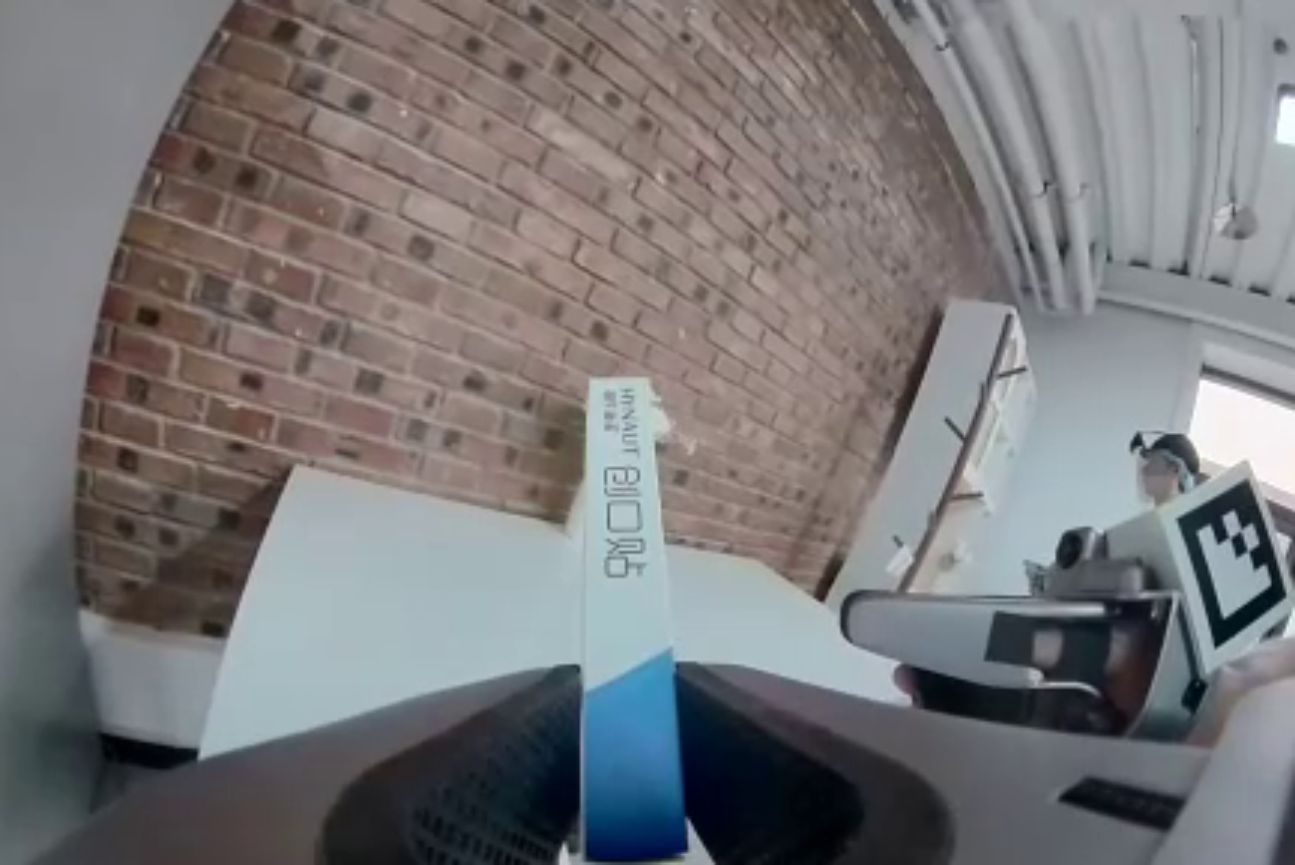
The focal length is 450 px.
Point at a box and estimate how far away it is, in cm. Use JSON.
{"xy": [623, 612], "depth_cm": 10.5}
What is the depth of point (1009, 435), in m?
1.734
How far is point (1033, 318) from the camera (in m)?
2.176
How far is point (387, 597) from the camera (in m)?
0.465
